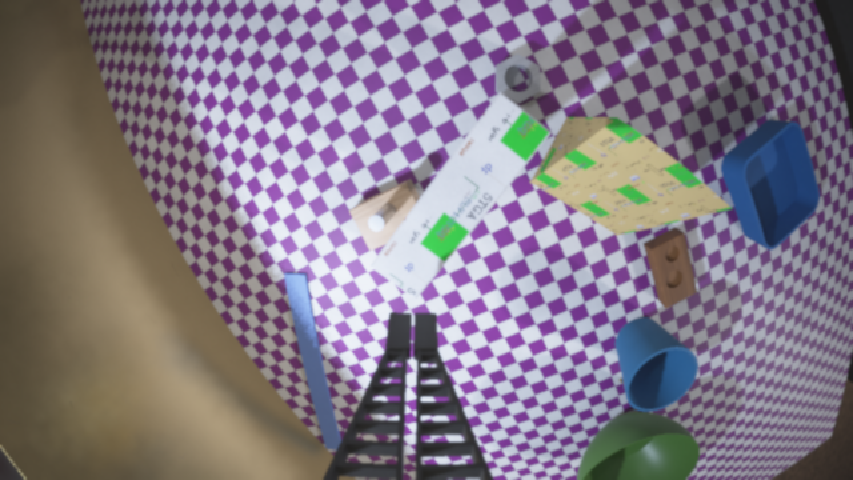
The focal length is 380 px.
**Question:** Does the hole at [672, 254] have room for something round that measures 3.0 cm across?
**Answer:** No.

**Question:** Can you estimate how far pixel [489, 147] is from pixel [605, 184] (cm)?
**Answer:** 16.8

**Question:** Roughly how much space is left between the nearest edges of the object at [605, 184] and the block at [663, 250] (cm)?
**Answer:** 3.1

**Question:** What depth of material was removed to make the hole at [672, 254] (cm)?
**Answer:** 0.5

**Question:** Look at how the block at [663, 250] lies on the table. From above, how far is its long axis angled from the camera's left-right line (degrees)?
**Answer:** 62

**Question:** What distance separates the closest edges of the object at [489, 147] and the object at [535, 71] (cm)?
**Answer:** 1.6

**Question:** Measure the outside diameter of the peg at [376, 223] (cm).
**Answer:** 1.3

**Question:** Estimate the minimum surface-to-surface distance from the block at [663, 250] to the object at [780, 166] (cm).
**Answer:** 7.9

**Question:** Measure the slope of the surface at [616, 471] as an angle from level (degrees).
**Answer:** 54

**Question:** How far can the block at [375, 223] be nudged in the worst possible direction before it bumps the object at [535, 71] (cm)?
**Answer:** 11.7

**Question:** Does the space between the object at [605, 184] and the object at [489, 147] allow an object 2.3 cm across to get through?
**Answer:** Yes.

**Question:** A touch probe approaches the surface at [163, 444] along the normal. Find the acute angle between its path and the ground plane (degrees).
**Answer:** 0

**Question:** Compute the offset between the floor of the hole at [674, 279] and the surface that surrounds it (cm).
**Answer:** 0.4

